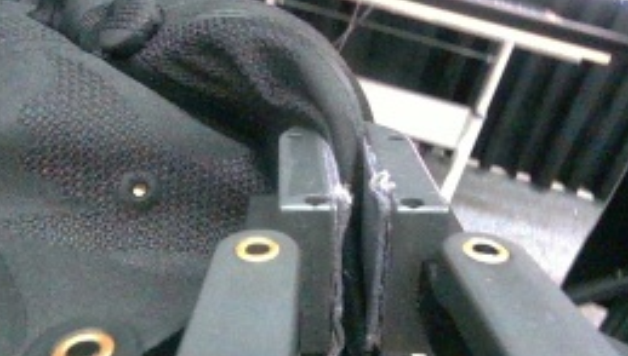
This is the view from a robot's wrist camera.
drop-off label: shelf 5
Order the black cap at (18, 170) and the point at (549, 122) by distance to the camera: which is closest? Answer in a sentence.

It's the black cap at (18, 170).

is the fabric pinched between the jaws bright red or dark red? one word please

black

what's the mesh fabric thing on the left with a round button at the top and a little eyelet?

it looks like a cap.

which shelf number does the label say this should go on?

shelf 5

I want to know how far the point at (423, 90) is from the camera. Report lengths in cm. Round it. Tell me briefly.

Somewhere near 205 cm.

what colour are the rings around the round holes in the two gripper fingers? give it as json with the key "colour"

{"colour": "gold"}

